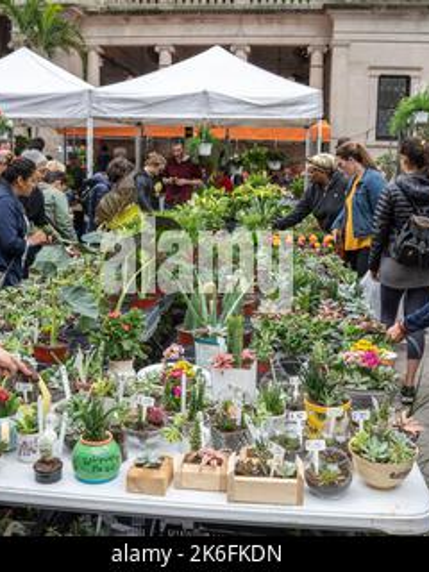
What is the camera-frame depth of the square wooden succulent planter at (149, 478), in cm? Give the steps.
Opposite edges: (125, 476), (173, 475)
Physical size across the line of sight ≈ 13.2 cm
Size in the image = √((173 - 125)² + (476 - 475)²) = 48 px
Focal length ≈ 690 px
Depth = focal length · physical size / size in the image = 690 · 13.2 / 48 = 189.8 cm
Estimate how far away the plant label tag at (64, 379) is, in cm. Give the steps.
Opposite edges: (61, 364), (69, 399)
Physical size across the line of sight ≈ 12.7 cm
Size in the image = √((69 - 61)² + (399 - 364)²) = 36 px
Depth = focal length · physical size / size in the image = 690 · 12.7 / 36 = 243.4 cm
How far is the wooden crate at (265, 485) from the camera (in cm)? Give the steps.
Opposite edges: (226, 476), (304, 476)
Physical size across the line of sight ≈ 21.0 cm
Size in the image = 304 - 226 = 78 px
Depth = focal length · physical size / size in the image = 690 · 21.0 / 78 = 185.8 cm
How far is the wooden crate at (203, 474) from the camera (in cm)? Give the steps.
Opposite edges: (174, 472), (226, 475)
Physical size across the line of sight ≈ 14.6 cm
Size in the image = √((226 - 174)² + (475 - 472)²) = 52 px
Depth = focal length · physical size / size in the image = 690 · 14.6 / 52 = 193.7 cm
